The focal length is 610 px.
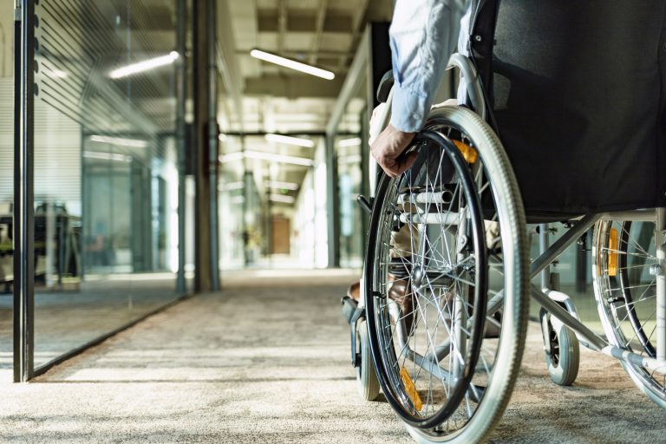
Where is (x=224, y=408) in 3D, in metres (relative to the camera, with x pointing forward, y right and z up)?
(1.41, -0.25, -0.43)

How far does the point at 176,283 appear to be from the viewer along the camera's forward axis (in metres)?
4.47

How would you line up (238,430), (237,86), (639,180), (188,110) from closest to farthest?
(639,180) < (238,430) < (188,110) < (237,86)

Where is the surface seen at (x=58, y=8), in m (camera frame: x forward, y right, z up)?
(2.09, -0.94, 0.73)

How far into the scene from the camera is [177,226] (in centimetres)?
466

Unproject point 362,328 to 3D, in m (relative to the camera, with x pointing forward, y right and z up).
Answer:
(1.44, 0.07, -0.25)

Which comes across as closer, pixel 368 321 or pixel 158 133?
pixel 368 321

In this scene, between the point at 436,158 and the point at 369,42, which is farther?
the point at 369,42

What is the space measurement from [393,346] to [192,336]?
158 cm

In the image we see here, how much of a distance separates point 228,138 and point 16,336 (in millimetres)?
10357

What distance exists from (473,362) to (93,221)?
6.94 ft

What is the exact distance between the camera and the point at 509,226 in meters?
0.81

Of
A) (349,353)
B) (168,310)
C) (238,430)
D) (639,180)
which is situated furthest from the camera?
(168,310)

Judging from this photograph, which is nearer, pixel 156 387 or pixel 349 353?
pixel 156 387

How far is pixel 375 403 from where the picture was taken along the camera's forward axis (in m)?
1.42

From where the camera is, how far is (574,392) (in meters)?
1.50

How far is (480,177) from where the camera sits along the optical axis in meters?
1.01

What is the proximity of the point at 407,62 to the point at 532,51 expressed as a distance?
0.66ft

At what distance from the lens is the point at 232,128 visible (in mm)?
12688

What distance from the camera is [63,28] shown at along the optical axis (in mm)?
2146

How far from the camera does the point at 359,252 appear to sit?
887cm

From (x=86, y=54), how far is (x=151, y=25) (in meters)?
1.30

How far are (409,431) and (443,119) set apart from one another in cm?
55
